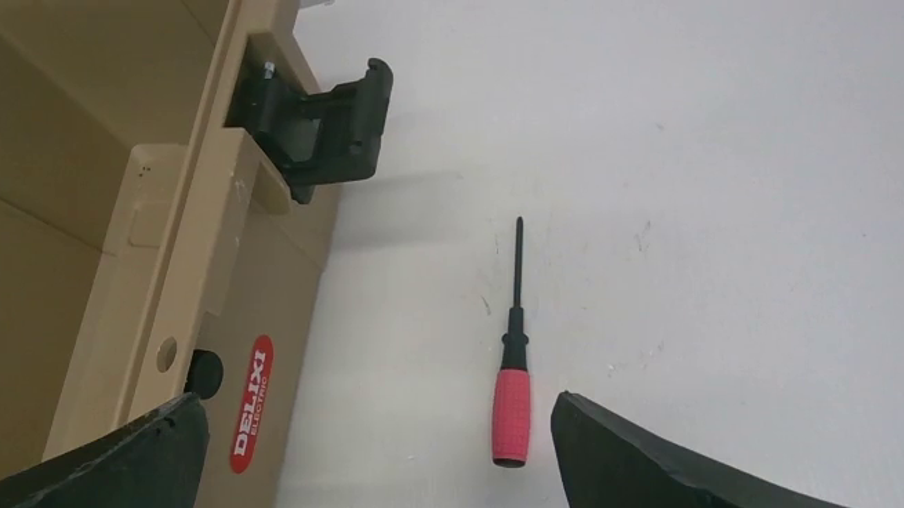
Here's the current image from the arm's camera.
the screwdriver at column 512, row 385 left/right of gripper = right
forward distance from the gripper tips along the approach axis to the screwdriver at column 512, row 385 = 11.3 cm
